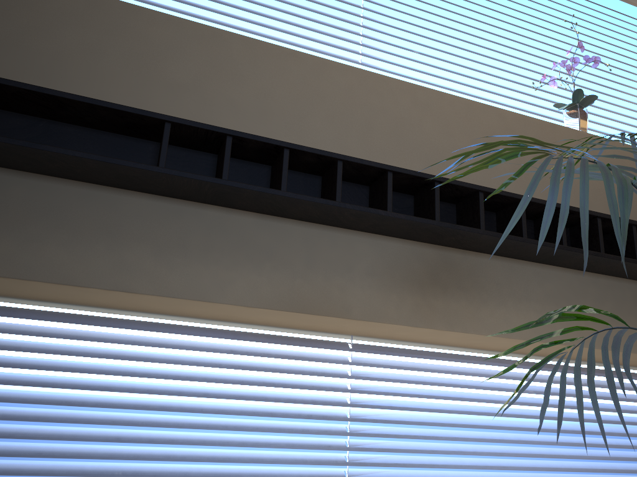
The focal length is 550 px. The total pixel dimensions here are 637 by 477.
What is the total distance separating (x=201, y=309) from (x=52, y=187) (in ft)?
2.21

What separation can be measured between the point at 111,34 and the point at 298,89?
755 millimetres

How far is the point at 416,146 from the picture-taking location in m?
2.47

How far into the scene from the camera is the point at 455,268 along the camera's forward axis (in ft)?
7.78

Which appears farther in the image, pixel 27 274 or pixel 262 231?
pixel 262 231

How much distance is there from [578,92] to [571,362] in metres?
1.47

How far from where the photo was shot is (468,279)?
2382 mm

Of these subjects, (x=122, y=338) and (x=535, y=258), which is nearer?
(x=122, y=338)

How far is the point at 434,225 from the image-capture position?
84.2 inches

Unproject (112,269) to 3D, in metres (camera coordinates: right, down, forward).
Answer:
(-0.70, 0.06, 1.87)

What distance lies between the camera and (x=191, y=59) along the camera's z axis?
2.18m

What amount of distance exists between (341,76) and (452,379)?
1.51 m

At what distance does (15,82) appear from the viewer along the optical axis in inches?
67.4

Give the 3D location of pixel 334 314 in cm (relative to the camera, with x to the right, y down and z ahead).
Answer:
(6, 24, 211)

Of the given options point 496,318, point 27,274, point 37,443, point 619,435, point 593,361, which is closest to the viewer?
point 593,361

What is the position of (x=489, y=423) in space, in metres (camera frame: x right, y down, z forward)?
(0.82, 0.82, 2.64)

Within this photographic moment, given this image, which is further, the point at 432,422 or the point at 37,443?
the point at 432,422

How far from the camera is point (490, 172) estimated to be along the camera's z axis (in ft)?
8.48

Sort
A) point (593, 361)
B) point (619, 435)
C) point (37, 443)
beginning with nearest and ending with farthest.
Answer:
point (593, 361) < point (37, 443) < point (619, 435)

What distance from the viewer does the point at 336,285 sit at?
2151 millimetres

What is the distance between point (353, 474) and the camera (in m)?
2.34

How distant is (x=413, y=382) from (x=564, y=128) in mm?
1520

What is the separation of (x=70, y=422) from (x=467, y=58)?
2.78 m
